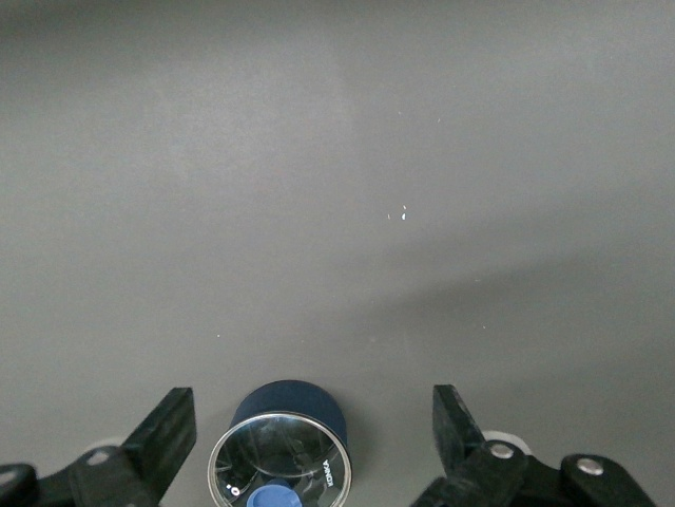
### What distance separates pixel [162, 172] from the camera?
48.8 cm

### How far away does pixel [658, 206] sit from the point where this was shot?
50.3 cm

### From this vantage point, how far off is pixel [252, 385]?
55.0 cm

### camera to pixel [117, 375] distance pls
54.5 cm

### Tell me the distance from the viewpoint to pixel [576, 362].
54.8 cm

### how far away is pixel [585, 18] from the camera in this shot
45.6 cm

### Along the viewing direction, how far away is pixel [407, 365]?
54.6 cm

